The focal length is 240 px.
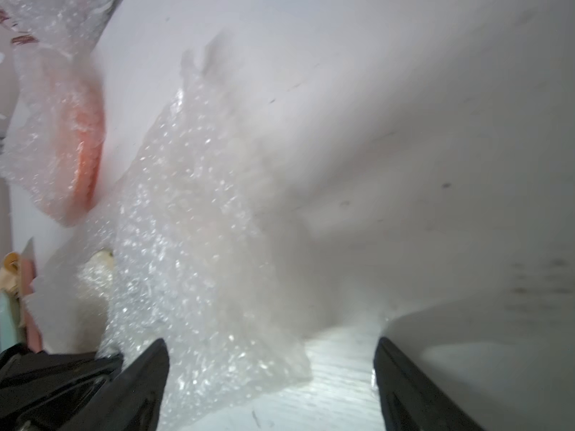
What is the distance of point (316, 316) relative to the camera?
11.1 cm

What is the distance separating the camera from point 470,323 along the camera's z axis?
83mm

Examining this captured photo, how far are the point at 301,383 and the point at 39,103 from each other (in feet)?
1.005

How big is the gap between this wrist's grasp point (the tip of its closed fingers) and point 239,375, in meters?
0.055

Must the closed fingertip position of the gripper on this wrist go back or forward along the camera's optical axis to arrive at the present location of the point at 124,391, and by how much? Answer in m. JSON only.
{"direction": "back", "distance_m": 0.029}

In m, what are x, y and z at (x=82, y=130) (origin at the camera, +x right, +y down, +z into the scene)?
(-0.201, -0.077, 0.222)

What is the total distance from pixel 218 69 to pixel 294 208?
0.089 meters

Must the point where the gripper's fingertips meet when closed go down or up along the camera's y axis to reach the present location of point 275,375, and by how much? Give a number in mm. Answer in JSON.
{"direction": "down", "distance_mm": 25}

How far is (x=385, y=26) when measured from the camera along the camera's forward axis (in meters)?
0.091

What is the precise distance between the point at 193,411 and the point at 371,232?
0.163 m

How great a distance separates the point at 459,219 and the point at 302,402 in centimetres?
10.1

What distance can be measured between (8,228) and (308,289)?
863 millimetres

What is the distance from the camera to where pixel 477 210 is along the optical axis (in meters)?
0.081

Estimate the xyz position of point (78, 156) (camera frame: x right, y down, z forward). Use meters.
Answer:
(-0.208, -0.055, 0.225)

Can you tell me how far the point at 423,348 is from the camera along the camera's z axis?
0.294 ft

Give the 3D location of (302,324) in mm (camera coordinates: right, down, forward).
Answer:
(7, 48, 115)

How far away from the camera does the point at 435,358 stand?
88 mm

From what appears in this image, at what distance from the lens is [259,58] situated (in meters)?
0.121

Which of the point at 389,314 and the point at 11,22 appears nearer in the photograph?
the point at 389,314

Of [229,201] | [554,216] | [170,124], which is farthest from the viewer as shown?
[170,124]

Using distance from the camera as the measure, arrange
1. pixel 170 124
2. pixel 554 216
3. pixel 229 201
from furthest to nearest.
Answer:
pixel 170 124 → pixel 229 201 → pixel 554 216

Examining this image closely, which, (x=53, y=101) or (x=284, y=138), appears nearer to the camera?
(x=284, y=138)

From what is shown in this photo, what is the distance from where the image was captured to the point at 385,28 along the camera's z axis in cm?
9.1

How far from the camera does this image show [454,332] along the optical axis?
0.085 m

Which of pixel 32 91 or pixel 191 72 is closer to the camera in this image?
pixel 191 72

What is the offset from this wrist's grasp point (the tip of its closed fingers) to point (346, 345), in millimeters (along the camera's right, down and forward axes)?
(31, 1, 9)

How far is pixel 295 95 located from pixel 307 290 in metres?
0.084
